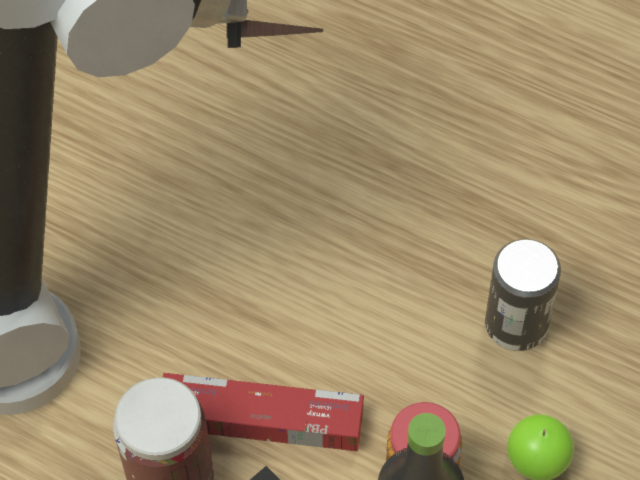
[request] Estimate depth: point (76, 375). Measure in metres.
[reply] about 1.72 m
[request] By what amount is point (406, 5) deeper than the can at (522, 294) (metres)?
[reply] about 0.34 m
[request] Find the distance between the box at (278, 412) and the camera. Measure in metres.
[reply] about 1.66 m
